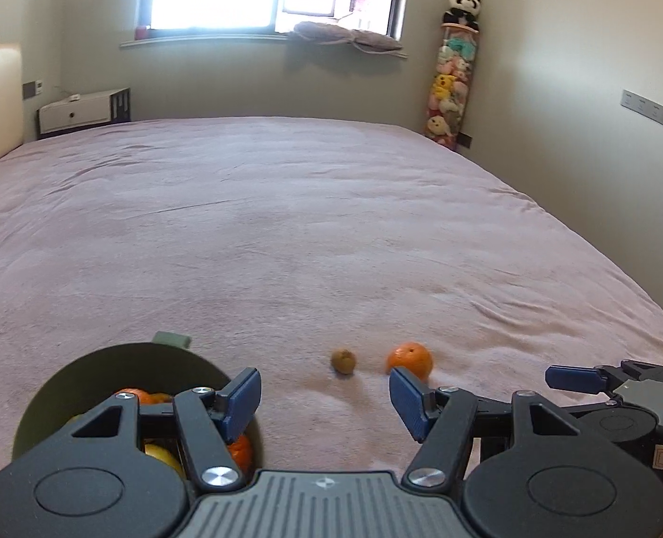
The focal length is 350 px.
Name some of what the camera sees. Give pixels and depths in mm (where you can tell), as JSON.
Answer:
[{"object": "small brown kiwi", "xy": [343, 361], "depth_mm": 350}, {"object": "loose orange", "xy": [409, 359]}, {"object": "green bowl", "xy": [82, 377], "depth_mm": 231}]

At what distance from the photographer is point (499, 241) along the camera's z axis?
0.68 m

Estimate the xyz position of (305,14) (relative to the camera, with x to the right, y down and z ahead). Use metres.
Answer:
(-0.211, -2.229, 2.489)

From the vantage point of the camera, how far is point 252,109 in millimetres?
2092

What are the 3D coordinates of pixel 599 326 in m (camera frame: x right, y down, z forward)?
(0.470, 0.092, 0.479)

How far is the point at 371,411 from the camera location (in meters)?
0.32

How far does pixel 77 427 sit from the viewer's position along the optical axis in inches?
2.56

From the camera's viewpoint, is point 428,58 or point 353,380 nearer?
point 353,380

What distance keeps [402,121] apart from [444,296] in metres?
2.28

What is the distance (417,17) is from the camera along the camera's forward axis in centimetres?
201.7

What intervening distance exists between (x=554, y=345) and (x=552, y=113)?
1.81 metres

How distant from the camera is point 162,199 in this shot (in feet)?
2.18

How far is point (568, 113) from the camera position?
148.3cm

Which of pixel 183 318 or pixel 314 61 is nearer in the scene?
pixel 183 318

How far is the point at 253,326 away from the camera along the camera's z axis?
0.40 meters

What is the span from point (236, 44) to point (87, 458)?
2.37 meters

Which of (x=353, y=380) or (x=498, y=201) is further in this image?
(x=498, y=201)

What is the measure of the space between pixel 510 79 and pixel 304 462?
2414 millimetres
